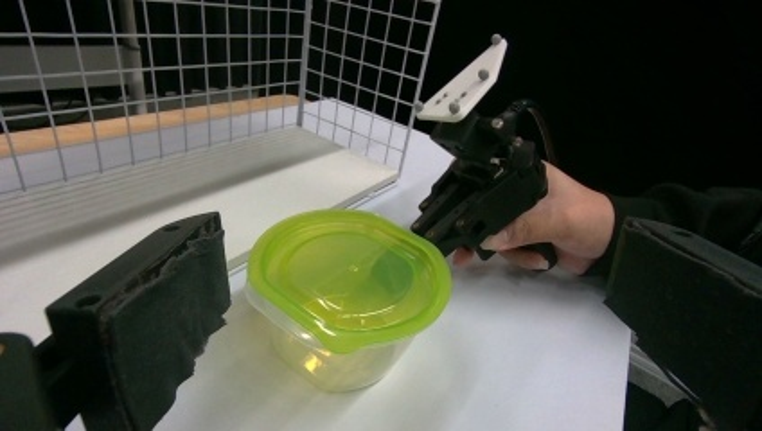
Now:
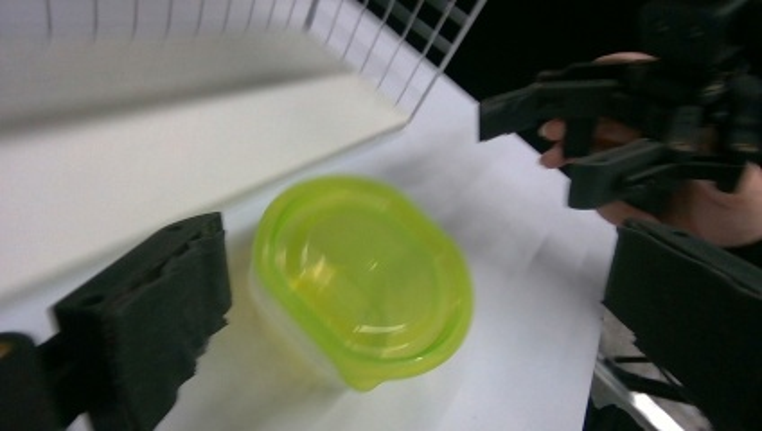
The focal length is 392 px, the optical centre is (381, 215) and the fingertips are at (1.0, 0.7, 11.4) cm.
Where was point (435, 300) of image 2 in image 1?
[413, 287]
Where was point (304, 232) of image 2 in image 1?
[292, 259]
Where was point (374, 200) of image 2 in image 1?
[351, 223]
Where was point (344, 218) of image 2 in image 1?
[328, 241]
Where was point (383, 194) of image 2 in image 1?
[359, 217]
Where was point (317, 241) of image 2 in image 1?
[305, 264]
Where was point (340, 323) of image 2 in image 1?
[328, 315]
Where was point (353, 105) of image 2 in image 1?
[344, 172]
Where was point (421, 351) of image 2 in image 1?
[403, 321]
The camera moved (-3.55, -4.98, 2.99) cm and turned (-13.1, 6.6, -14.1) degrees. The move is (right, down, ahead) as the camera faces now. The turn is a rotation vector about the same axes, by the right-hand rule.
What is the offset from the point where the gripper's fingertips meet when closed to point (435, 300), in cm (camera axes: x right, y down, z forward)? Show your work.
In image 1: (413, 287)
Lens distortion: small
With the camera's turn undone = (413, 287) rotated by (13.1, -6.6, 14.1) degrees = (361, 197)
Disparity in y = 197 - 300 = -103 px
Pixels from centre = 197 - 215 = -18 px
Depth = (focal length · move down - pixels from centre · move ahead) / disparity = (392 · (-4.98) - (-18) · 2.99) / (-103) = (-1952.16 - (-53.82)) / (-103) = -1898.34 / (-103) = 18.4 cm
Right of the camera = (x - centre x) · depth / focal length = (435 - 381) · 18.4 / 392 = 2.5 cm
Down from the camera = (y - centre y) · depth / focal length = (300 - 215) · 18.4 / 392 = 4.0 cm
From the fingertips = (right, down, depth) - fingertips = (2.5, 4.0, 18.4) - (1.0, 0.7, 11.4) = (1.5, 3.3, 7.0) cm
Between the fingers? no
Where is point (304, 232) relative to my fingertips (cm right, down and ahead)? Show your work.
In image 1: (292, 259)
Lens distortion: small
With the camera's turn undone = (292, 259) rotated by (13.1, -6.6, 14.1) degrees = (245, 140)
Disparity in y = 140 - 232 = -92 px
Pixels from centre = 140 - 215 = -75 px
Depth = (focal length · move down - pixels from centre · move ahead) / disparity = (392 · (-4.98) - (-75) · 2.99) / (-92) = (-1952.16 - (-224.25)) / (-92) = -1727.91 / (-92) = 18.8 cm
Right of the camera = (x - centre x) · depth / focal length = (304 - 381) · 18.8 / 392 = -3.7 cm
Down from the camera = (y - centre y) · depth / focal length = (232 - 215) · 18.8 / 392 = 0.8 cm
From the fingertips = (right, down, depth) - fingertips = (-3.7, 0.8, 18.8) - (1.0, 0.7, 11.4) = (-4.7, 0.1, 7.4) cm
Between the fingers? no
